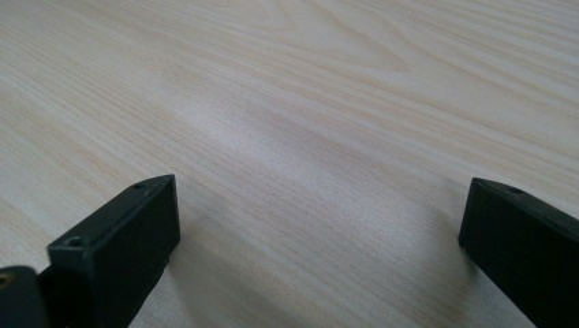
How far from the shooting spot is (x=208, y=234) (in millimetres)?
100

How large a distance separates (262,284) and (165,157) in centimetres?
5.9

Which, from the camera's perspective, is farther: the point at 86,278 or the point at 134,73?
the point at 134,73

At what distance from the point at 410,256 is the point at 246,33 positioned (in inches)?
4.71

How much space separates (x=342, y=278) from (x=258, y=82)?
85mm

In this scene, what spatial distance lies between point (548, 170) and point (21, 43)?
234 millimetres

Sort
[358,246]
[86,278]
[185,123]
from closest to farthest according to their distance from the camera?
1. [86,278]
2. [358,246]
3. [185,123]

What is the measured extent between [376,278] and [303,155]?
0.162ft

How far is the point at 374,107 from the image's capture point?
0.123 metres

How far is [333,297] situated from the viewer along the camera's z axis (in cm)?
9.1

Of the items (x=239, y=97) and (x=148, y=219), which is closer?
(x=148, y=219)

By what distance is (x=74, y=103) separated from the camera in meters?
0.125

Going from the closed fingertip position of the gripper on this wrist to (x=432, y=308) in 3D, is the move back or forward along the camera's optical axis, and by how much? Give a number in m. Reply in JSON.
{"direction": "back", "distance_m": 0.023}

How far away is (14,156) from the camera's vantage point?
113 millimetres

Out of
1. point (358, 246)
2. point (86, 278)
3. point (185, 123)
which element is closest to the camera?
point (86, 278)

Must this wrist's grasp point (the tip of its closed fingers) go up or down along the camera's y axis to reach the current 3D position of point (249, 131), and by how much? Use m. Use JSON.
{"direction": "up", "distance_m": 0.019}

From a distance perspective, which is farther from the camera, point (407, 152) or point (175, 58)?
point (175, 58)

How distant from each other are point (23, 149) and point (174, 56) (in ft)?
0.230

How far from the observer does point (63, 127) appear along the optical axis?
0.391 ft

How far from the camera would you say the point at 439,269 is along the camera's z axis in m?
0.095

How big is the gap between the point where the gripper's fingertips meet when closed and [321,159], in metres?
0.009

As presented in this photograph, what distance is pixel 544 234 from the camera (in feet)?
0.198

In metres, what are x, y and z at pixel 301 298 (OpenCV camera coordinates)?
(0.004, 0.042, 0.091)

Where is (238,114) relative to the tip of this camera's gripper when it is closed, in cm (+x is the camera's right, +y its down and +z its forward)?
(-3.0, -2.7, 0.9)

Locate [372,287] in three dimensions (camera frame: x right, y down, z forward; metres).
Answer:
(0.026, 0.039, 0.093)

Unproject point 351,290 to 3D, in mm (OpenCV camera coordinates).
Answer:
(20, 39, 92)

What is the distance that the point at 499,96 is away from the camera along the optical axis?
0.126 m
